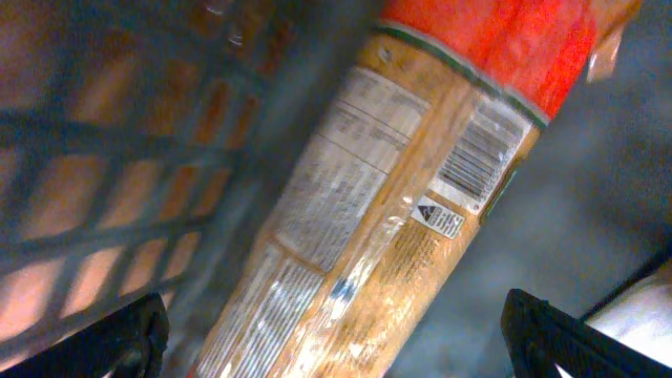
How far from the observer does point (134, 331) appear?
80 mm

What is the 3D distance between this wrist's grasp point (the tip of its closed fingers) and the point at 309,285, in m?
0.047

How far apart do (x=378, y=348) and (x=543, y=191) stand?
0.338 feet

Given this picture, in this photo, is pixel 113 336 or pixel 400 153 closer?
pixel 113 336

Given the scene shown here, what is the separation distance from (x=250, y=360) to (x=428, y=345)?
8.6cm

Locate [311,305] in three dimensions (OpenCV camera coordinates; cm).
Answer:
(-1.1, 4.7, 14.0)

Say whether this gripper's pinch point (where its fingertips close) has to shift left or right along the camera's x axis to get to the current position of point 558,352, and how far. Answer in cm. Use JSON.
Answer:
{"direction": "right", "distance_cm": 4.9}

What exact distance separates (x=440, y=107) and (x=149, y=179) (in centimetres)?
11.1

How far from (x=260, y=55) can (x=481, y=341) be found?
6.59 inches

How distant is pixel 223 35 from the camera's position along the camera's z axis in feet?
0.392

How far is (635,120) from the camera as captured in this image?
0.146m

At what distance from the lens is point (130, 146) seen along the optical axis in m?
0.108

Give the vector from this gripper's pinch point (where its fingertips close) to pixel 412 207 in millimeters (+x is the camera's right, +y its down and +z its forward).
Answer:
(30, -27, 39)

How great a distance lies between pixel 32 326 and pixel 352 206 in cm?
11.4

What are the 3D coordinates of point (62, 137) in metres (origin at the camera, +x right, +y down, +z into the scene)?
(-0.071, -0.014, 0.088)

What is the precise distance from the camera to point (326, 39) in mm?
159

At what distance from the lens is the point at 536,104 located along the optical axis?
133 mm

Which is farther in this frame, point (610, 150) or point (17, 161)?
point (610, 150)

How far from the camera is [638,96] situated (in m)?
0.145

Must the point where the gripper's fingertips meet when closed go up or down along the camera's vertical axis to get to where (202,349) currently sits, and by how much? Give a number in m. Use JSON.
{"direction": "down", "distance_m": 0.042}

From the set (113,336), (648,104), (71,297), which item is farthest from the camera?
(648,104)

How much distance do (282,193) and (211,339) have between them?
3.00 inches

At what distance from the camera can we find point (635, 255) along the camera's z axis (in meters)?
0.148

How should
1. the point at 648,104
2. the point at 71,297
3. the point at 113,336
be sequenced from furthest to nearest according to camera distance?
the point at 648,104 > the point at 71,297 > the point at 113,336

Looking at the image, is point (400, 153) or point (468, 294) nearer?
point (400, 153)

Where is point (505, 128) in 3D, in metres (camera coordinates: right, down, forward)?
(0.066, -0.024, 0.133)

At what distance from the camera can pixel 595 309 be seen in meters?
0.153
